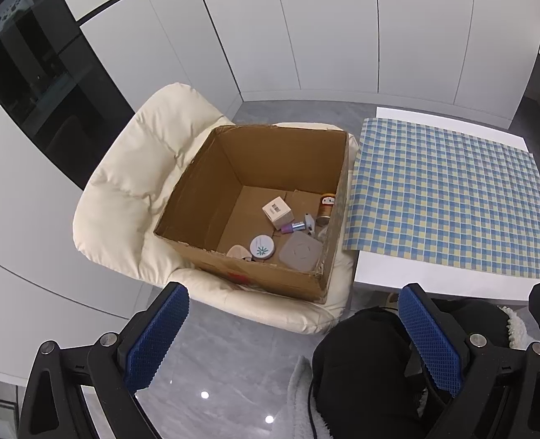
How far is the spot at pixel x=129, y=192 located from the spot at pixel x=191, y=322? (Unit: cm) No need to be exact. ~69 cm
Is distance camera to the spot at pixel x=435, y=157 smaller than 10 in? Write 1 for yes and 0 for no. 0
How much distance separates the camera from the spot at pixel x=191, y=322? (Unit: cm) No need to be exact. ~101 cm
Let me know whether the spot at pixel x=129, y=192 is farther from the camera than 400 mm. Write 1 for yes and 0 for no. 1
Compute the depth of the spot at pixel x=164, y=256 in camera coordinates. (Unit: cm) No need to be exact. ~53 cm
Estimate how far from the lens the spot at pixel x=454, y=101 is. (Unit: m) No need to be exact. ~1.07 m
